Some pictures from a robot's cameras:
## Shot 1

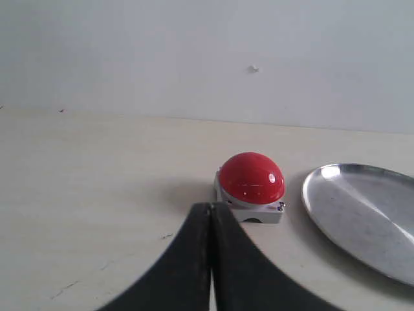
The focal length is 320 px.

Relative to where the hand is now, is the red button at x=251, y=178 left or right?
Aligning the TCP with the red button at x=251, y=178 requires a shift to the right.
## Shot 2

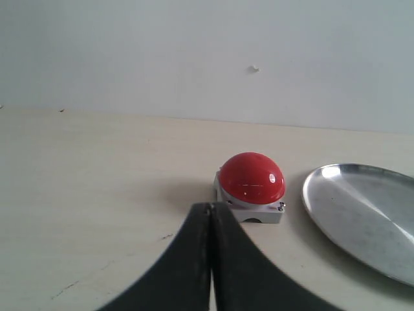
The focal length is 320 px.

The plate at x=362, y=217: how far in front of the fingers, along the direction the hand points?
Depth-wise, along the approach, the plate at x=362, y=217 lies in front of the fingers by 27.7 cm.
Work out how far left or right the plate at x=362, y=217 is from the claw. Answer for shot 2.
The side-to-side move that centers the gripper on the plate at x=362, y=217 is 21.4 cm right.
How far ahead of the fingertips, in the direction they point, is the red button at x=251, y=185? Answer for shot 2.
The approach-axis offset between the TCP and the red button at x=251, y=185 is 24.5 cm.
